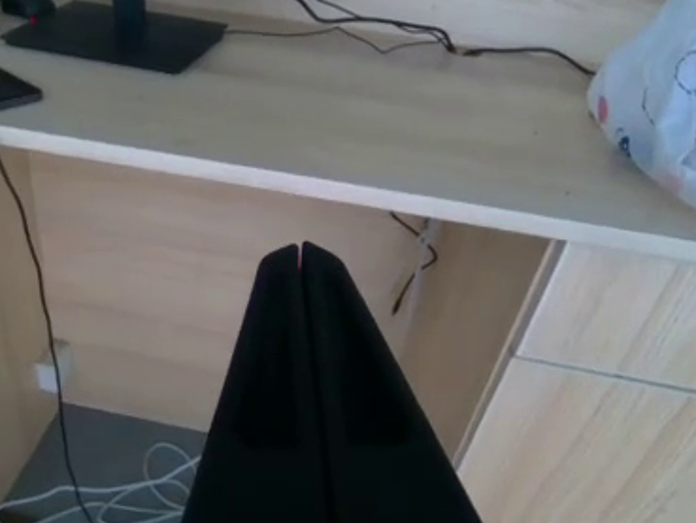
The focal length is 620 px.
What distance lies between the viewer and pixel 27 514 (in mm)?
1191

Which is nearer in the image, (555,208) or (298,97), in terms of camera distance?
(555,208)

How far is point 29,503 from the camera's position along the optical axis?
1.211 metres

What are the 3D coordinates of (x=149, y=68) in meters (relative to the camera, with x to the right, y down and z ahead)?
(-0.214, -0.208, 0.646)

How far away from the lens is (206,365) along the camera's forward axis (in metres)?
1.339

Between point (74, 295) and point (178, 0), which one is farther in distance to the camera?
point (74, 295)

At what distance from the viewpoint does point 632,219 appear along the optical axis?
1.811ft

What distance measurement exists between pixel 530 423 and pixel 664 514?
0.206 m

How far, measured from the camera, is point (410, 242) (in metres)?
1.131

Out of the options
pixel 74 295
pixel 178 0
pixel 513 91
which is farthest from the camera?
pixel 74 295

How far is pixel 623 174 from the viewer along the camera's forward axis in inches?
24.90

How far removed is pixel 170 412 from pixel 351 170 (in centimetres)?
112.3

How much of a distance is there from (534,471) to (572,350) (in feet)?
0.584

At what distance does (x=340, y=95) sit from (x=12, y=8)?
0.459 meters

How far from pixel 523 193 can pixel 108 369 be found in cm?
112.4

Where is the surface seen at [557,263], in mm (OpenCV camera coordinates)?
(185, 3, 581)

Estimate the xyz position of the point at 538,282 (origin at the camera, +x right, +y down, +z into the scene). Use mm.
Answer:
(175, 21, 602)

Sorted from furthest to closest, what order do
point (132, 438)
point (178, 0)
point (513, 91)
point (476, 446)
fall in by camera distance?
point (132, 438) > point (178, 0) > point (513, 91) > point (476, 446)

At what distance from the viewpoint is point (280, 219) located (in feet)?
3.673

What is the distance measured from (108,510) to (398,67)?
3.513ft

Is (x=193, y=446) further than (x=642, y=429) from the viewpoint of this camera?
Yes

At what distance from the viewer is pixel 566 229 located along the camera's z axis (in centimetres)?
53.2

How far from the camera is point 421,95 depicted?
716 millimetres
